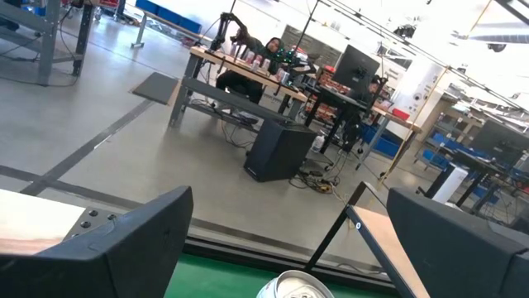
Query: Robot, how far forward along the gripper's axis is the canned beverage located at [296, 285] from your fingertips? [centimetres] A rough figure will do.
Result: 18
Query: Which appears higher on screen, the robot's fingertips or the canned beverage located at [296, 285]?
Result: the robot's fingertips
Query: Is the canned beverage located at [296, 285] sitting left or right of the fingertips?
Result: right
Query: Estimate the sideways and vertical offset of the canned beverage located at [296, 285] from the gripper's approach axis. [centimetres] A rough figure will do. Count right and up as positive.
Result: 3, -24
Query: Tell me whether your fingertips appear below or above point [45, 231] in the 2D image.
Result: above
